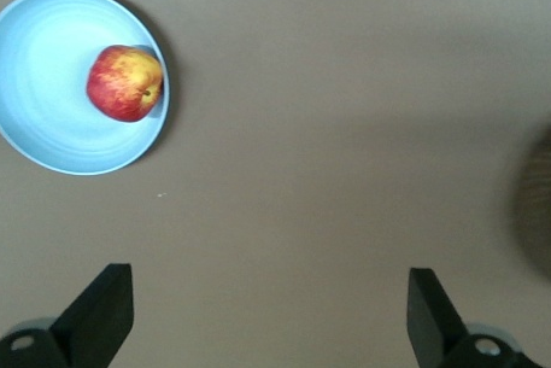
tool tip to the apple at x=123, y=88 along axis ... 0.286m
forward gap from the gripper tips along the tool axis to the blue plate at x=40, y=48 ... 0.342m
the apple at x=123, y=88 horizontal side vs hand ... left
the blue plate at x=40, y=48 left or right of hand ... left
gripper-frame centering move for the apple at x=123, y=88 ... left by 0.158m; up by 0.065m
